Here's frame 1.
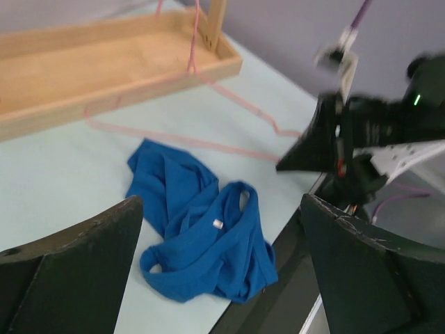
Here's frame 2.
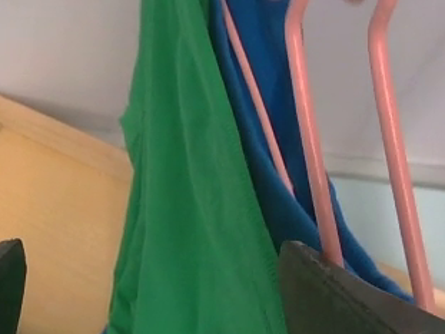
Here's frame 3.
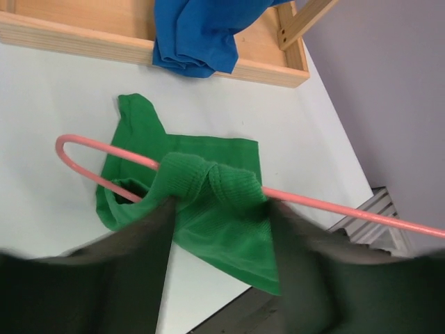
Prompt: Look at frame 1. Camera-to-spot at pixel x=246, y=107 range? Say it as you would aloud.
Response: Sixty-nine centimetres.

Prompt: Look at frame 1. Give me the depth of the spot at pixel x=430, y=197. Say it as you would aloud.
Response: Sixty-seven centimetres.

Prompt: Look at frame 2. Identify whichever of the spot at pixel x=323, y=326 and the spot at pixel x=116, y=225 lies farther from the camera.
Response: The spot at pixel x=116, y=225.

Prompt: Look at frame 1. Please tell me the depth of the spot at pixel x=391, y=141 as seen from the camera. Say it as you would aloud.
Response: Thirty-two centimetres.

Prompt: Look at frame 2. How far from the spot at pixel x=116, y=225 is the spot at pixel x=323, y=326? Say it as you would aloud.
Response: Fifty centimetres.

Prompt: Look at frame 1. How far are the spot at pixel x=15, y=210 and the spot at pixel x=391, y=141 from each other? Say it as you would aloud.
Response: Fifty-eight centimetres.

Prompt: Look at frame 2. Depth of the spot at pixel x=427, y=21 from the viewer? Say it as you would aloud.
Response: Forty-eight centimetres.

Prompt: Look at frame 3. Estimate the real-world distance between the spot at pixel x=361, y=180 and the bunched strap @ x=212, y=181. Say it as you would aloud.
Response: Sixty-seven centimetres.

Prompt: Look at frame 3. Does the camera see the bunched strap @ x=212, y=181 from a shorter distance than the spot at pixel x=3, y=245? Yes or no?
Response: Yes.

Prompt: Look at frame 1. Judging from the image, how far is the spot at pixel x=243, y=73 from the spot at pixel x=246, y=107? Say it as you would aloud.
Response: Thirteen centimetres.

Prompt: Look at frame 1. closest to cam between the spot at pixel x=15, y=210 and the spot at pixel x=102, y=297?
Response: The spot at pixel x=102, y=297.

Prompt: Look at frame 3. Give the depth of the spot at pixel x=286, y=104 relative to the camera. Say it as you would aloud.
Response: Sixty-four centimetres.

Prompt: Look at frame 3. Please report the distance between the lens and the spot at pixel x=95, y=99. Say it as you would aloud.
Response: Forty-four centimetres.

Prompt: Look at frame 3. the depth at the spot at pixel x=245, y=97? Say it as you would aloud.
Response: Fifty-eight centimetres.

